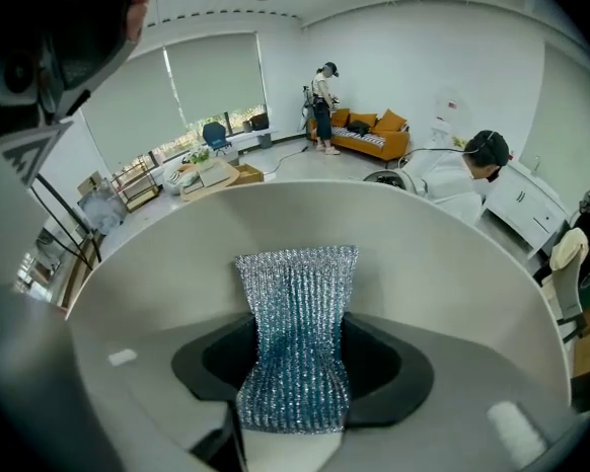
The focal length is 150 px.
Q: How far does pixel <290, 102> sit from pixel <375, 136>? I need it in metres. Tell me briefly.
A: About 2.07 metres apart.
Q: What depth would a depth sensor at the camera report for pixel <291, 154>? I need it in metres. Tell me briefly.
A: About 2.61 metres from the camera.
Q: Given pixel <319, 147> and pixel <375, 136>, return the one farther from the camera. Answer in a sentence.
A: It would be pixel <319, 147>.
